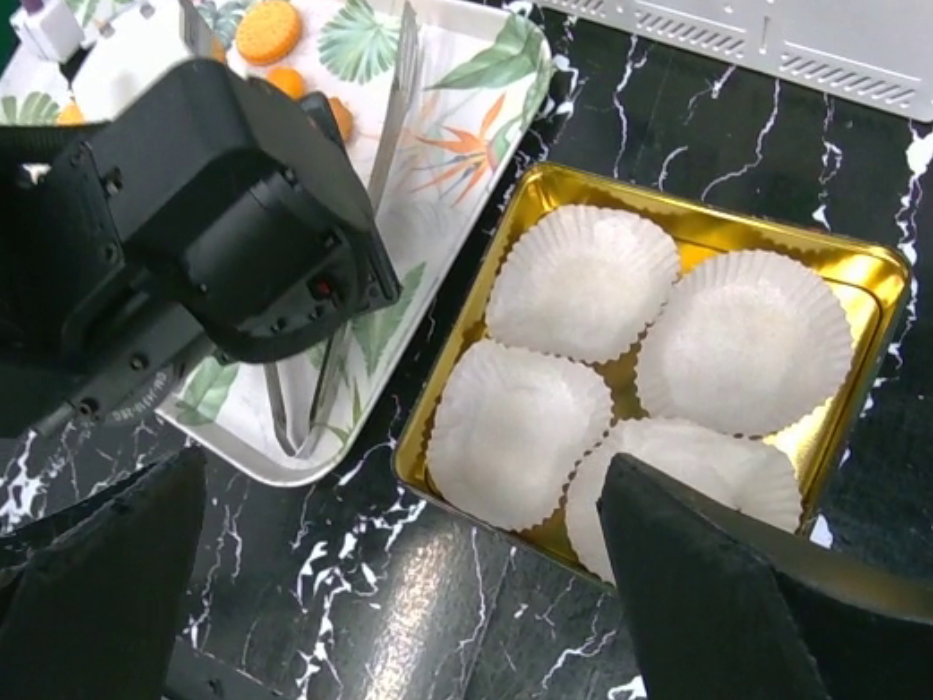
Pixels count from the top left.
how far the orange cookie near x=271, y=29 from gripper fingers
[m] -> Roughly 0.419 m.
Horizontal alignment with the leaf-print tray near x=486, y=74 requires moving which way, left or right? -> Right.
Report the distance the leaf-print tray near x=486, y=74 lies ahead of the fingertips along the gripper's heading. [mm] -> Roughly 326 mm.
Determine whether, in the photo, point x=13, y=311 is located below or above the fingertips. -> Above.
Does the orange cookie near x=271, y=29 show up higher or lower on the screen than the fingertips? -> Higher.
